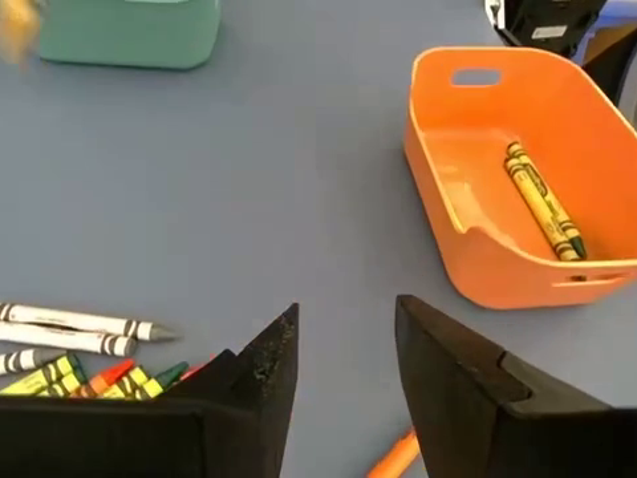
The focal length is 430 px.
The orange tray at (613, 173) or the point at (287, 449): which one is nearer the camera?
The point at (287, 449)
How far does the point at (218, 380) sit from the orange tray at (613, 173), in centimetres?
25 centimetres
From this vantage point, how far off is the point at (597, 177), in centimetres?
24 centimetres
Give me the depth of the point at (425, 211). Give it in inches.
10 inches
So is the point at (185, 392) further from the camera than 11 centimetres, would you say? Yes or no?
No
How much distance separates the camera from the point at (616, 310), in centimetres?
23 centimetres
